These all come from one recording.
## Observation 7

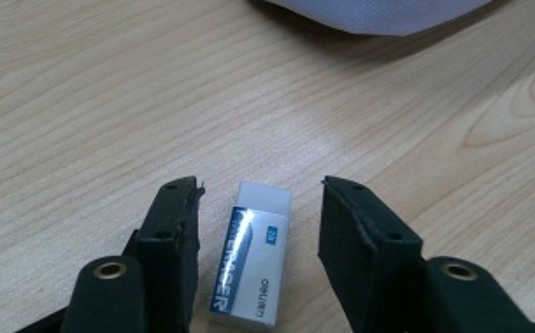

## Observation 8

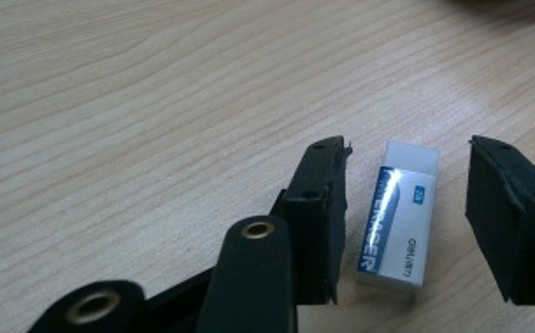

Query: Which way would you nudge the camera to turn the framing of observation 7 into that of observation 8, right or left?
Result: Left.
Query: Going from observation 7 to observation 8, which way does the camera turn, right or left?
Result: Left.
